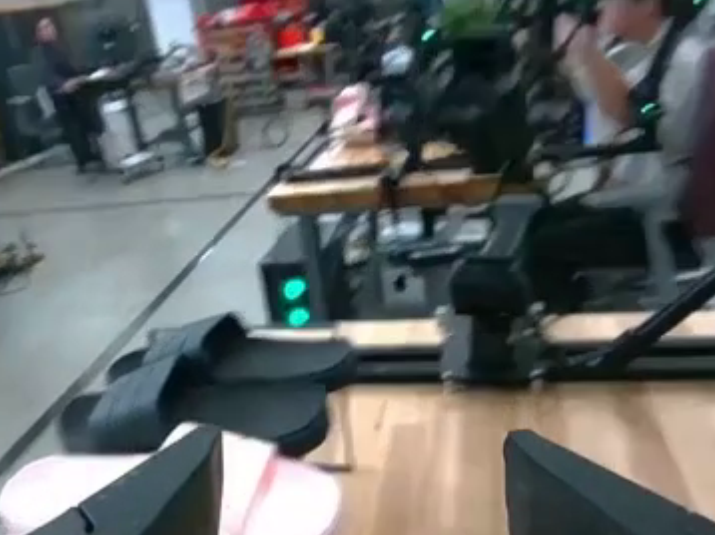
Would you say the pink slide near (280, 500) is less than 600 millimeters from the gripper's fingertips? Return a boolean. True
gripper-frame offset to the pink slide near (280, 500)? Left 33 millimeters, down 185 millimeters, forward 273 millimeters
